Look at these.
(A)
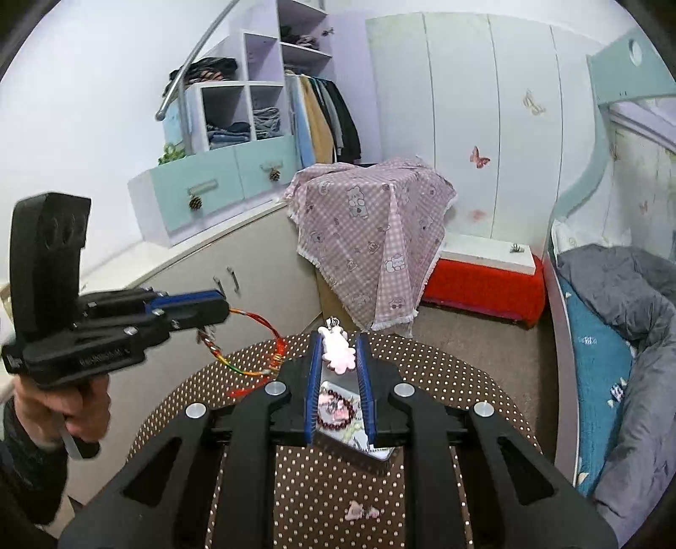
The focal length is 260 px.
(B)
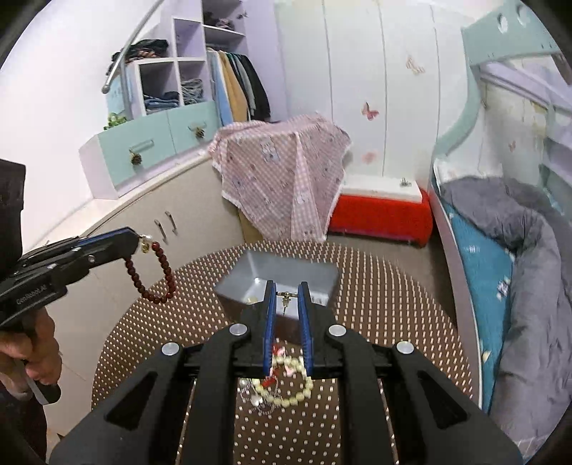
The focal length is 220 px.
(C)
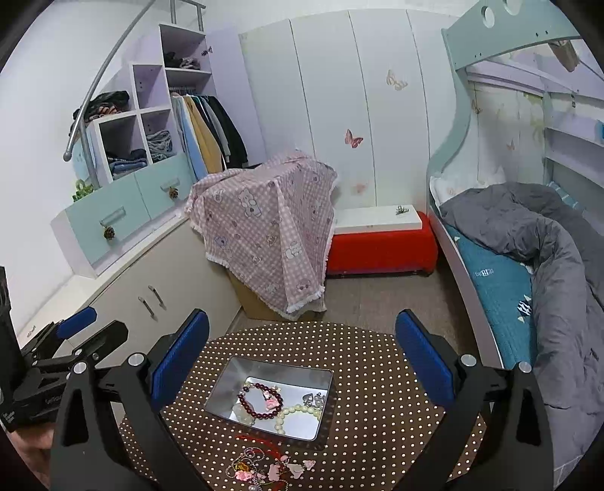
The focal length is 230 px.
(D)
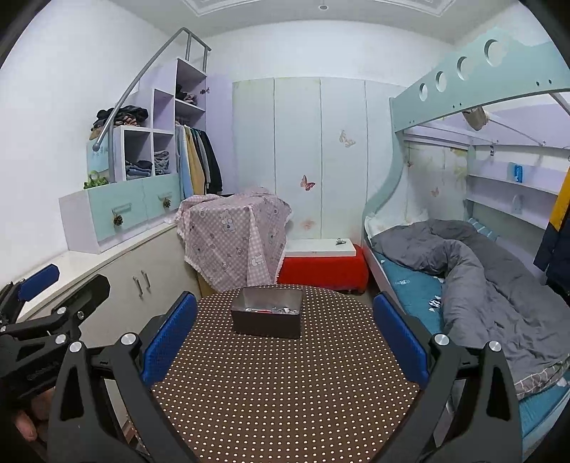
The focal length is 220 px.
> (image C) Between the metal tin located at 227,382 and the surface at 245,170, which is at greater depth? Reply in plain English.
That's the surface at 245,170.
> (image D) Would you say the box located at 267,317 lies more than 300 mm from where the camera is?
yes
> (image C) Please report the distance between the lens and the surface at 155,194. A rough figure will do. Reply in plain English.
Looks like 905 mm.
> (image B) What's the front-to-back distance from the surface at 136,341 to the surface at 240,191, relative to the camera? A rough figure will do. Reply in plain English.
The surface at 240,191 sits 919 mm further back.
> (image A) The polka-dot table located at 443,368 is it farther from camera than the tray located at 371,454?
yes
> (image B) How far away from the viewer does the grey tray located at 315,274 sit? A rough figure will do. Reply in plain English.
Depth: 305 mm.
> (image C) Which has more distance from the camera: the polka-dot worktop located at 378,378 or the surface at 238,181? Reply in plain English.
The surface at 238,181 is the farther one.
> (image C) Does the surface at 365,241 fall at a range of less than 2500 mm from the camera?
yes
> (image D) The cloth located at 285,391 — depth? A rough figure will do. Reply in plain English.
290 mm, roughly.
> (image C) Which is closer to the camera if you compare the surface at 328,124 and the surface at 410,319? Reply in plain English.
The surface at 410,319 is closer.
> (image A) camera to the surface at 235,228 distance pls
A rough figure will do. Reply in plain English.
I'd estimate 893 mm.
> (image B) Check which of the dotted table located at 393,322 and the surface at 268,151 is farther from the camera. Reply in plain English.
I think the surface at 268,151.
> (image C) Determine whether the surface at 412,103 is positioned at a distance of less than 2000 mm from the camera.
yes
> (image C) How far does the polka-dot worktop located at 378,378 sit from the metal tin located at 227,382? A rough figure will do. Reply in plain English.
Looks like 209 mm.
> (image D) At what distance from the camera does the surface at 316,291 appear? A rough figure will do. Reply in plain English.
It's 585 mm away.
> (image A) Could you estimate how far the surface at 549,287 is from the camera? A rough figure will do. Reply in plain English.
1032 mm, roughly.
